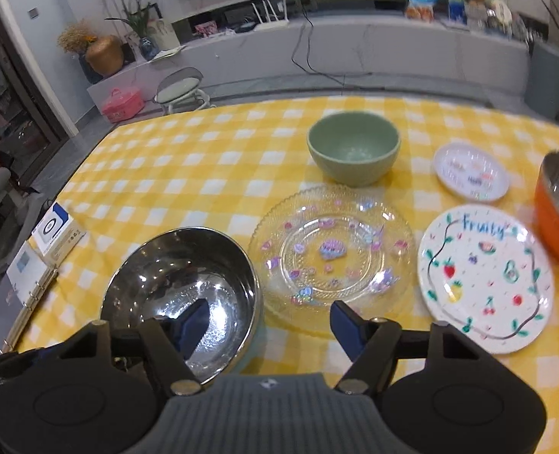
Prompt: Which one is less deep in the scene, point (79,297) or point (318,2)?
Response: point (79,297)

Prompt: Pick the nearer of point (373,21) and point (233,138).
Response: point (233,138)

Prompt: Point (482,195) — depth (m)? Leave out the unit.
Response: 0.247

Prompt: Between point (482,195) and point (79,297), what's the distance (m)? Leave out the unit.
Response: 0.478

